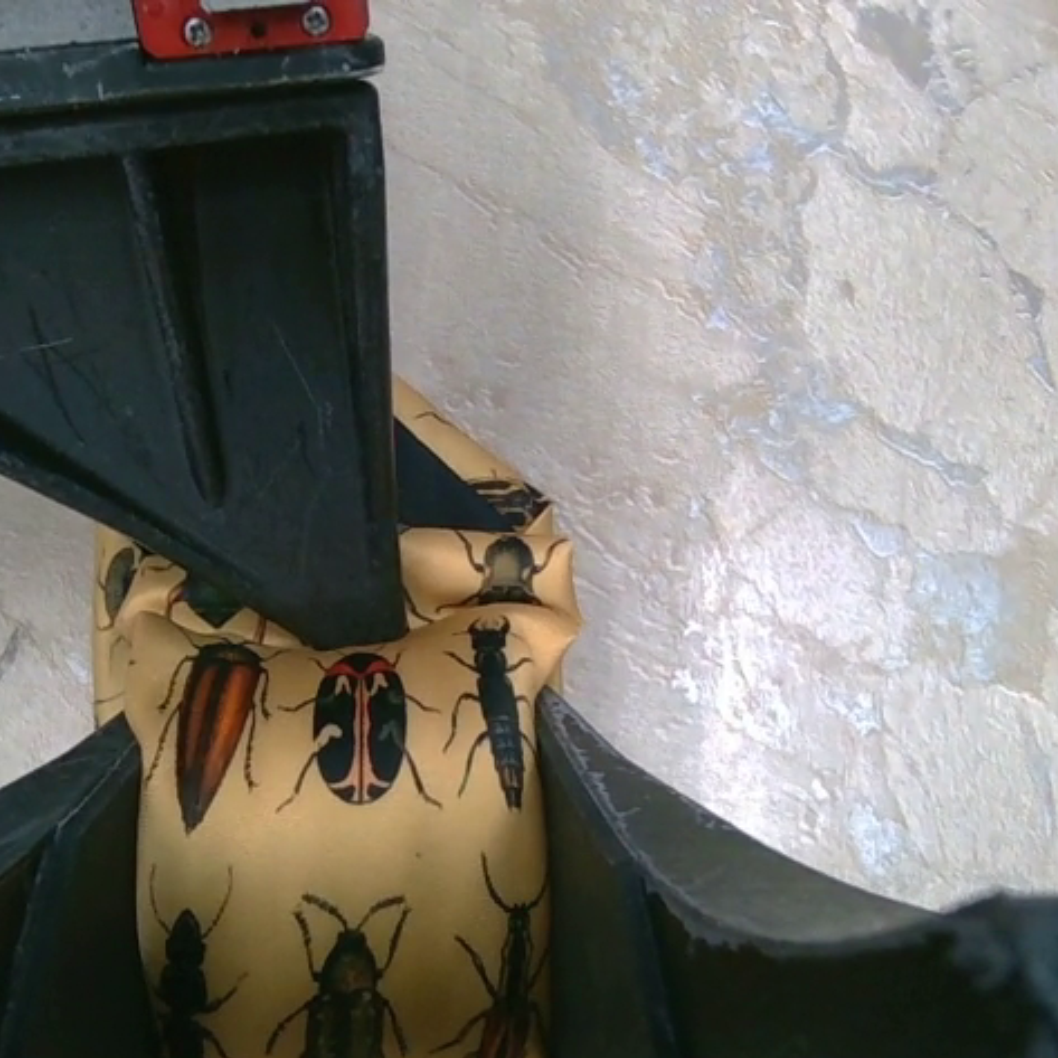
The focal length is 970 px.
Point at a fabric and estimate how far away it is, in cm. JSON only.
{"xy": [341, 871], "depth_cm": 10.7}
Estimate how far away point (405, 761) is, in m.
0.115
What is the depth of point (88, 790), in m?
0.097
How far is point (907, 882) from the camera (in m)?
0.160
